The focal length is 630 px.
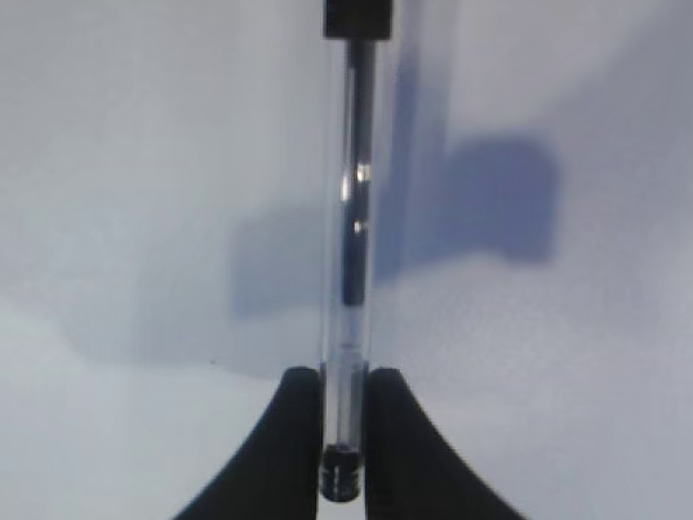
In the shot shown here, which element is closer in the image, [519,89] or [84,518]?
[519,89]

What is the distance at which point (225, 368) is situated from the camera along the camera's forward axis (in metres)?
0.134

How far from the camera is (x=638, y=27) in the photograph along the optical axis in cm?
11.7

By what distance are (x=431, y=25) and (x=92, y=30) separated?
62mm

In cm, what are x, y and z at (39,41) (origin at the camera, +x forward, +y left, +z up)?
(11.4, 5.6, 4.0)

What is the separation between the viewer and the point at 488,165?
0.405 ft

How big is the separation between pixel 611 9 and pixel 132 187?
0.311ft

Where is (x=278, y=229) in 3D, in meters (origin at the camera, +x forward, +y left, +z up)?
(0.126, 0.014, 0.006)

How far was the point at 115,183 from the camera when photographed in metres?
0.122

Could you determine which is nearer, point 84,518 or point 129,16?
point 129,16

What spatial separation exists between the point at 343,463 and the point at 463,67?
0.246 ft

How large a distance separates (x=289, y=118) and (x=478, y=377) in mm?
67

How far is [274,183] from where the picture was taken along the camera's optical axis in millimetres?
123

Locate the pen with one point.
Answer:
(354, 244)

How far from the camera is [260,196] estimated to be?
124 mm

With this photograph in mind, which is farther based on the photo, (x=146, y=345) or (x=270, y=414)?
(x=146, y=345)

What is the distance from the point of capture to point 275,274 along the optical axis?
0.422 feet

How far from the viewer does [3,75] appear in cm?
11.6
